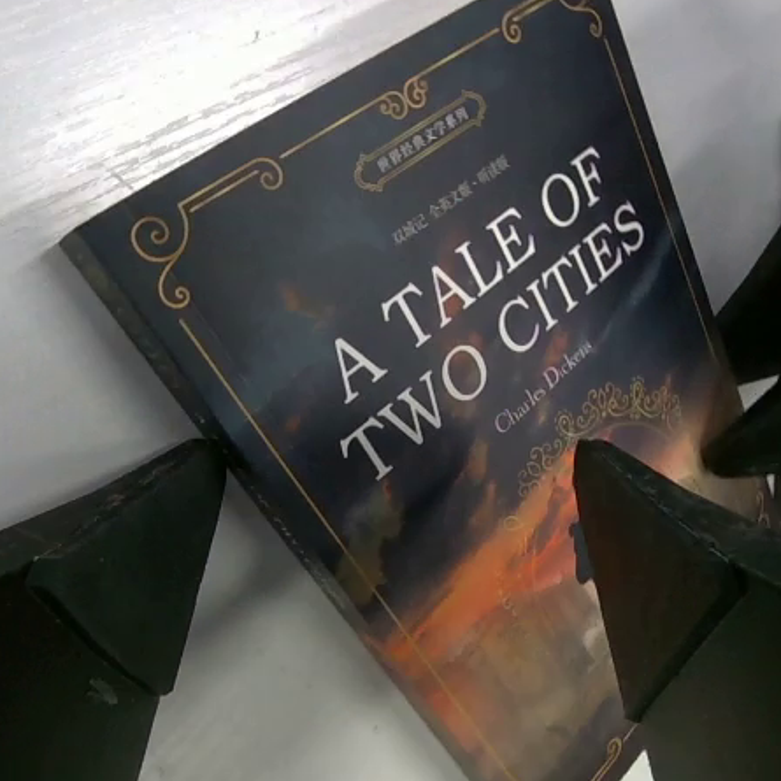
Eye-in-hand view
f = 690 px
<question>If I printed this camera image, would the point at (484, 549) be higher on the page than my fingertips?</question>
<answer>No.</answer>
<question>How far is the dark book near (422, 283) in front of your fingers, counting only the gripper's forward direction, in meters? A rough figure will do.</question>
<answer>Approximately 0.03 meters.</answer>
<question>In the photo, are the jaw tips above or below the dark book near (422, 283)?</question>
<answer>Below.</answer>
